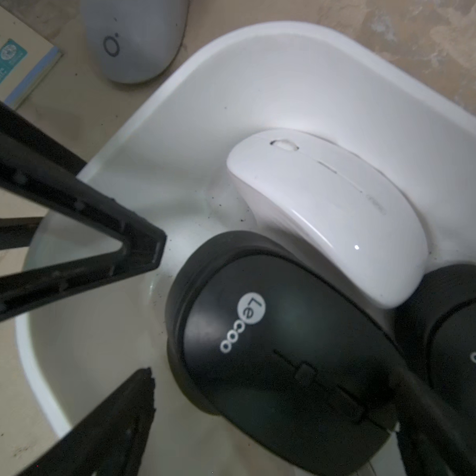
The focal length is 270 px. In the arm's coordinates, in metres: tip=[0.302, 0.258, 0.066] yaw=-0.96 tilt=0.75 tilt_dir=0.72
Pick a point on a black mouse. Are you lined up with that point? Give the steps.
Black mouse: at (283, 361)
Where the gripper would land if it went straight down: (274, 388)
Offset right in the picture ≈ 0.004 m
Offset up in the picture ≈ 0.009 m
Picture right, in the arm's axes = (cos(yaw), sin(yaw)) = (cos(-0.96), sin(-0.96)) = (0.574, -0.819)
Picture up, in the arm's axes = (-sin(yaw), cos(yaw)) = (0.819, 0.574)
Move = offset right × picture right + offset up × picture up = 0.004 × (0.574, -0.819) + 0.009 × (0.819, 0.574) = (0.010, 0.002) m
New position = tip + move = (0.302, 0.258) + (0.010, 0.002) = (0.312, 0.260) m
Distance to move = √(0.010² + 0.002²) = 0.010 m
Lined up (within 0.02 m)? 0.010 < 0.02, so yes
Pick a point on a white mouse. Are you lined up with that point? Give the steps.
White mouse: at (313, 192)
Where the gripper would land if it went straight down: (274, 388)
Offset right in the picture ≈ 0.016 m
Offset up in the picture ≈ 0.072 m
Picture right, in the arm's axes = (cos(yaw), sin(yaw)) = (cos(-0.96), sin(-0.96)) = (0.574, -0.819)
Picture up, in the arm's axes = (-sin(yaw), cos(yaw)) = (0.819, 0.574)
Move = offset right × picture right + offset up × picture up = 0.016 × (0.574, -0.819) + 0.072 × (0.819, 0.574) = (0.068, 0.028) m
New position = tip + move = (0.302, 0.258) + (0.068, 0.028) = (0.370, 0.286) m
Distance to move = √(0.068² + 0.028²) = 0.074 m
Lined up (within 0.02 m)? 0.074 ≥ 0.02, so no
